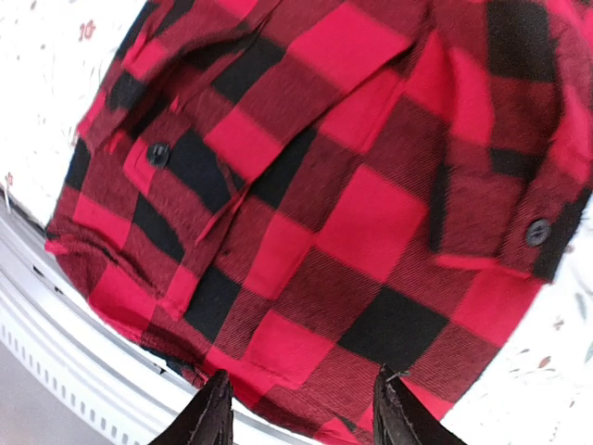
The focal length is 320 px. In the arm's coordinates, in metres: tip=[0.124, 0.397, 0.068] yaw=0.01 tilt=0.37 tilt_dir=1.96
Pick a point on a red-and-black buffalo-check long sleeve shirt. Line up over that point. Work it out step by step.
Red-and-black buffalo-check long sleeve shirt: pixel (318, 192)
Spot straight below the gripper: (317, 322)
Offset right in the image ≈ 0.001 m
Offset up in the image ≈ 0.060 m
Image right, in the arm's axes = (cos(yaw), sin(yaw)) = (cos(0.01), sin(0.01)) = (1.000, 0.010)
Image up, in the arm's axes = (-sin(yaw), cos(yaw)) = (-0.010, 1.000)
Move = offset right * image right + offset up * image up = 0.001 * (1.000, 0.010) + 0.060 * (-0.010, 1.000) = (0.000, 0.060) m
Target = tip + move = (0.124, 0.397) + (0.000, 0.060) = (0.124, 0.457) m
Distance to move = sqrt(0.000^2 + 0.060^2) = 0.060 m
Lined up to begin with (within 0.02 m)? 0.060 >= 0.02, so no
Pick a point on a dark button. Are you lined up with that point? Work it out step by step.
Dark button: pixel (538, 232)
Spot straight below the gripper: (317, 322)
Offset right in the image ≈ 0.099 m
Offset up in the image ≈ 0.043 m
Image right, in the arm's axes = (cos(yaw), sin(yaw)) = (cos(0.01), sin(0.01)) = (1.000, 0.010)
Image up, in the arm's axes = (-sin(yaw), cos(yaw)) = (-0.010, 1.000)
Move = offset right * image right + offset up * image up = 0.099 * (1.000, 0.010) + 0.043 * (-0.010, 1.000) = (0.099, 0.044) m
Target = tip + move = (0.124, 0.397) + (0.099, 0.044) = (0.223, 0.441) m
Distance to move = sqrt(0.099^2 + 0.044^2) = 0.108 m
Lined up (within 0.02 m)? 0.108 >= 0.02, so no
